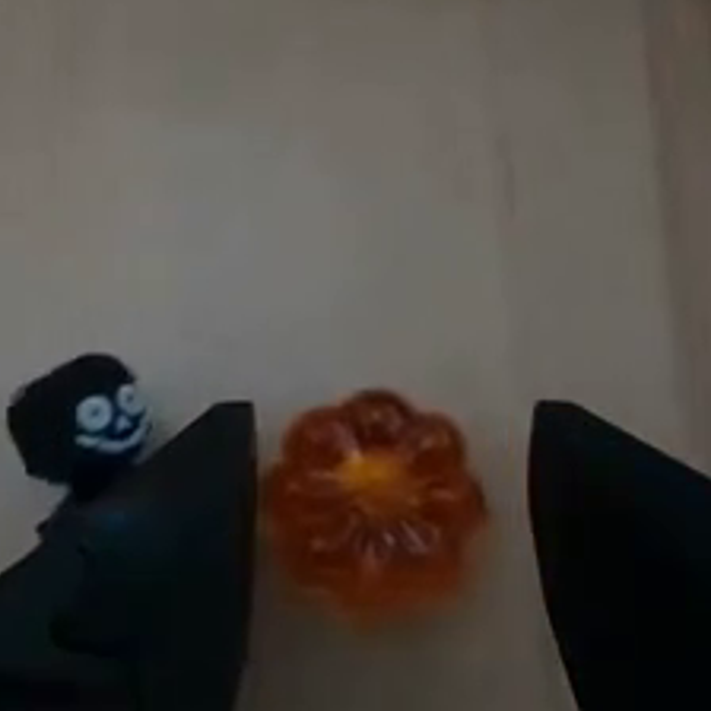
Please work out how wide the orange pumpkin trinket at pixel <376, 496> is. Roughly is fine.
Roughly 2 cm.
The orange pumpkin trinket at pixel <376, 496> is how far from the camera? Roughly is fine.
Roughly 11 cm.
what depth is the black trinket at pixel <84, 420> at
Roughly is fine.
Roughly 10 cm.
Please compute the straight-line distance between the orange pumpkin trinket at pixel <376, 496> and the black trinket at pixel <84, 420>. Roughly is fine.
Roughly 3 cm.
